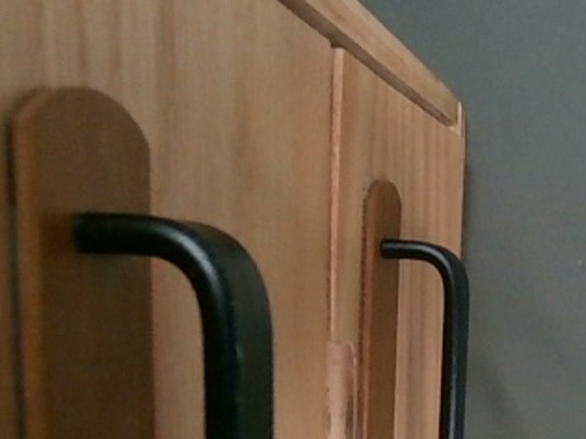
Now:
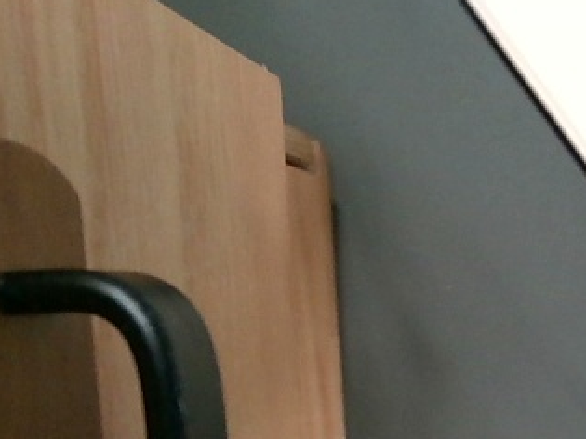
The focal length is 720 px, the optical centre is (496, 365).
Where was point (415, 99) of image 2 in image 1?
[565, 67]
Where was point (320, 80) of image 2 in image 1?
[468, 39]
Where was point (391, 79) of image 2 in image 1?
[542, 44]
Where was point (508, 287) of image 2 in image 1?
out of view
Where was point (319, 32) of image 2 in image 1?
out of view
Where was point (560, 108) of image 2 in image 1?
out of view
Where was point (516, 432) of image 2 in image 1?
out of view
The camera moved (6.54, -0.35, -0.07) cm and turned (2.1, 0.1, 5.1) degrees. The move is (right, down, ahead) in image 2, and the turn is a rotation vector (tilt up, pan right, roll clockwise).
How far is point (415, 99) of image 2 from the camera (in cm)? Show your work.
In image 1: (565, 67)
Lens distortion: small
Without the rotation = (565, 67) rotated by (-2.1, -0.1, -5.1) degrees = (538, 93)
Disparity in x = 538 − 415 = 123 px
Pixels from centre = 538 − 496 = 42 px
Depth = (focal length × move right − pixels from centre × move ahead) / disparity = (720 × 6.54 − 42 × (-0.07)) / 123 = (4708.8 − (-2.94)) / 123 = 4711.74 / 123 = 38.3 cm
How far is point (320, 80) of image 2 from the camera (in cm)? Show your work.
In image 1: (468, 39)
Lens distortion: small
Without the rotation = (468, 39) rotated by (-2.1, -0.1, -5.1) degrees = (440, 74)
Disparity in x = 440 − 320 = 120 px
Pixels from centre = 440 − 496 = -56 px
Depth = (focal length × move right − pixels from centre × move ahead) / disparity = (720 × 6.54 − (-56) × (-0.07)) / 120 = (4708.8 − 3.92) / 120 = 4704.88 / 120 = 39.2 cm
